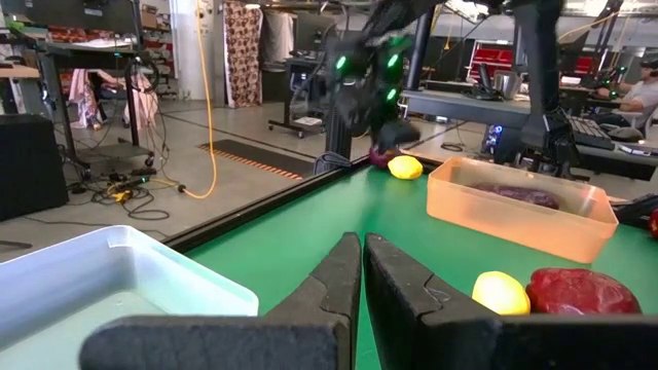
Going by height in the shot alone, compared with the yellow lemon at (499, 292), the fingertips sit higher.
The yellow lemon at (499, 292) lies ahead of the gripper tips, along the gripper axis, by 162 millimetres.
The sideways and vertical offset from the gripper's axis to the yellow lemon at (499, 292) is 146 millimetres right and 142 millimetres down.
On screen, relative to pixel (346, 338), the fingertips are higher.
